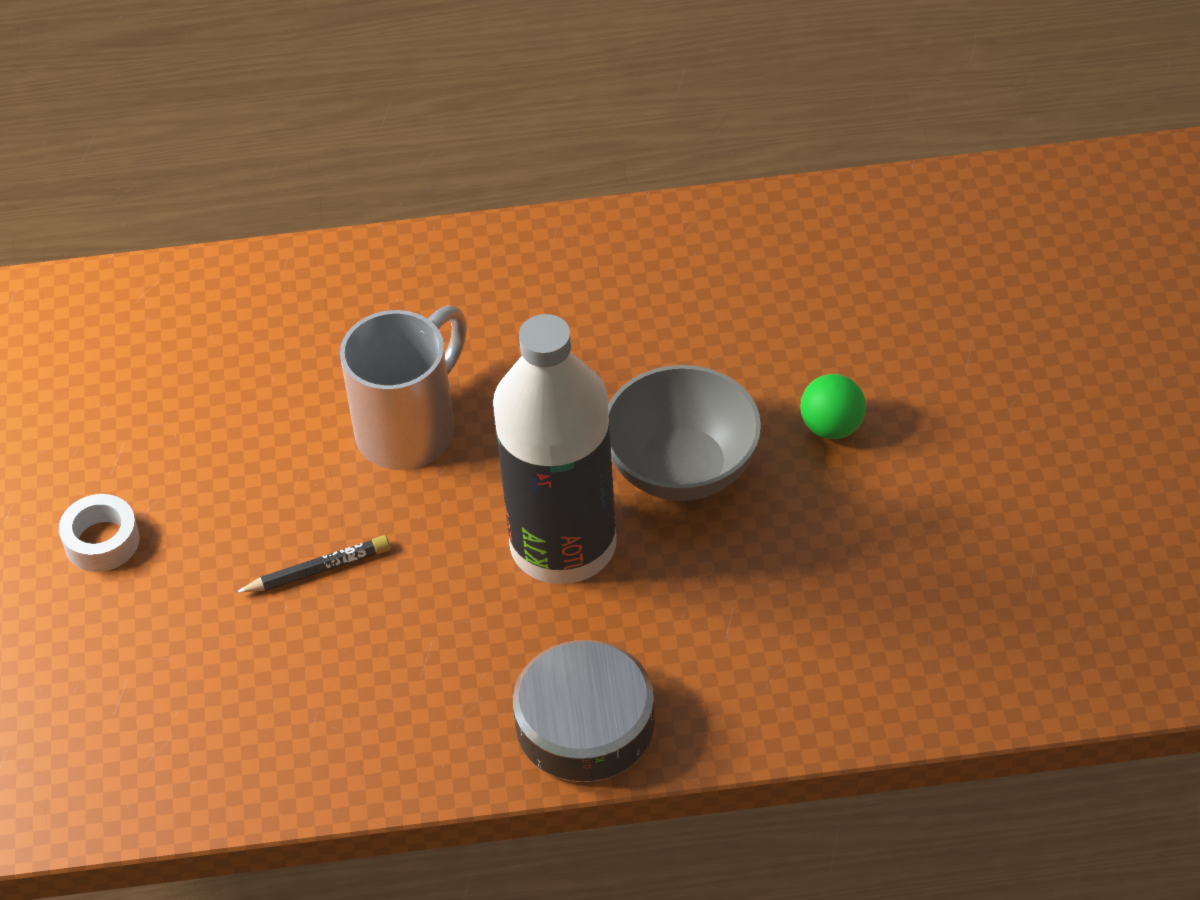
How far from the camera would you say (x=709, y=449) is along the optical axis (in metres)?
1.804

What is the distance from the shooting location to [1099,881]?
2348 mm

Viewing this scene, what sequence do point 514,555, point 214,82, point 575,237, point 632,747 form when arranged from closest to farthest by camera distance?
1. point 632,747
2. point 514,555
3. point 575,237
4. point 214,82

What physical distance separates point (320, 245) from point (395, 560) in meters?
0.286

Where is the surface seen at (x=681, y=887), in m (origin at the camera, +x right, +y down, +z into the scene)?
(0.070, 0.376, 2.362)

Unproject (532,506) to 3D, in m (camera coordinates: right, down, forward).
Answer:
(-0.041, 0.035, 1.688)

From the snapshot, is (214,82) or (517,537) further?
(214,82)

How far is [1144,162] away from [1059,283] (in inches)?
5.28

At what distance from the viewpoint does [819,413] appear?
1782mm

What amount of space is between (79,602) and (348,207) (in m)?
1.187

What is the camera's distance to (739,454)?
178.7 centimetres

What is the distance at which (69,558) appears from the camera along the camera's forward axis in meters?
1.772

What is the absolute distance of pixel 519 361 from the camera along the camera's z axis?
1.634 metres

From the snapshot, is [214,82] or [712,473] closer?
[712,473]

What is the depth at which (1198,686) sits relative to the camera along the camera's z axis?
1.677m

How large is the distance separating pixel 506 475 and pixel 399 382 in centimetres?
18.1

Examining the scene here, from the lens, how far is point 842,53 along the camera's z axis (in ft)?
9.834
